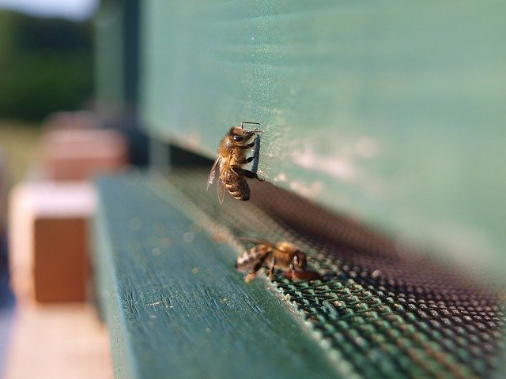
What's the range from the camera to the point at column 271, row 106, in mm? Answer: 147 millimeters
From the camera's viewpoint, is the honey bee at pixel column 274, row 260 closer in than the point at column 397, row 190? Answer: no
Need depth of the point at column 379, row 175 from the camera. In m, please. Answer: 0.128 meters
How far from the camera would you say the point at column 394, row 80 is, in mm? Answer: 124 millimeters
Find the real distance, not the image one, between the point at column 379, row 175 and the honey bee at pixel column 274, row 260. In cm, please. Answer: 3.8 centimeters
